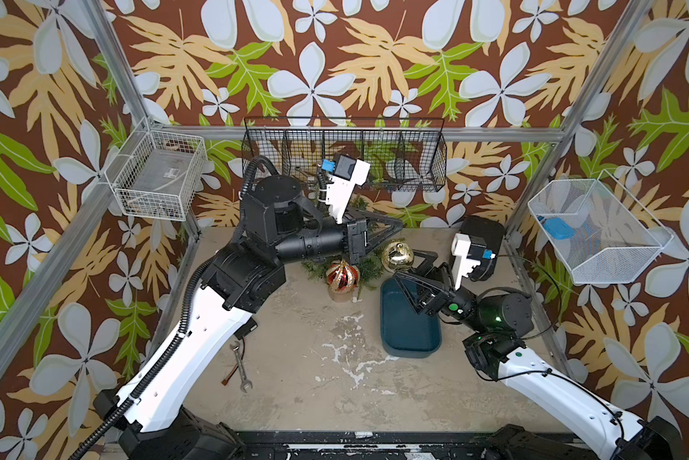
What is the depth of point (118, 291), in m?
0.844
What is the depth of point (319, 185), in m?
0.451
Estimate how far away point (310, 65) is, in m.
0.822
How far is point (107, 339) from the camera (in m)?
0.814
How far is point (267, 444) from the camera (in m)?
0.797
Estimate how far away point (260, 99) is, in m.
0.894
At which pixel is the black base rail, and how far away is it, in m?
(371, 456), 0.774 m
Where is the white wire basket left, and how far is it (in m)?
(159, 174), 0.874 m
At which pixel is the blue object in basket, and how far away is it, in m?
(557, 227), 0.880 m
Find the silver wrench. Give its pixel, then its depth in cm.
(234, 345), 93.9 cm
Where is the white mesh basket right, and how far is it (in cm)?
(613, 240), 80.1 cm
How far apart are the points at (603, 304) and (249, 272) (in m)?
0.896
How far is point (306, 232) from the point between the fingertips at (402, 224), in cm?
15.2
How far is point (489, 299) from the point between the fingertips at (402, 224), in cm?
19.9
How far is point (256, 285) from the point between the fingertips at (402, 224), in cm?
23.8
